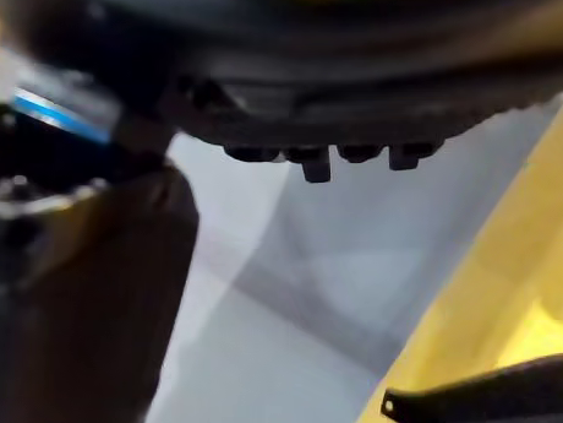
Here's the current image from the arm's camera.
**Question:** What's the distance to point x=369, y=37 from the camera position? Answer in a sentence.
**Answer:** In camera coordinates, point x=369, y=37 has a depth of 0.048m.

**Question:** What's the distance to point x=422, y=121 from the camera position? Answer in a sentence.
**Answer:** In camera coordinates, point x=422, y=121 has a depth of 0.068m.

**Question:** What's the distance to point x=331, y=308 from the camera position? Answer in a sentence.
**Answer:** In camera coordinates, point x=331, y=308 has a depth of 0.812m.

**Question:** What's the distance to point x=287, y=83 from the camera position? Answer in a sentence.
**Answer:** In camera coordinates, point x=287, y=83 has a depth of 0.056m.

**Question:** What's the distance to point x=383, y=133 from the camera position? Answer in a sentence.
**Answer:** In camera coordinates, point x=383, y=133 has a depth of 0.072m.

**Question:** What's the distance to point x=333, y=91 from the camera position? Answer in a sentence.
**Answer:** In camera coordinates, point x=333, y=91 has a depth of 0.058m.

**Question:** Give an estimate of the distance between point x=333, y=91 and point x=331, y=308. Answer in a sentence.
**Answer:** Between point x=333, y=91 and point x=331, y=308, the distance is 0.796m.

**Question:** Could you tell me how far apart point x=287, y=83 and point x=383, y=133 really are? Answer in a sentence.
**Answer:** Taking depth into account, point x=287, y=83 and point x=383, y=133 are 0.025m apart.

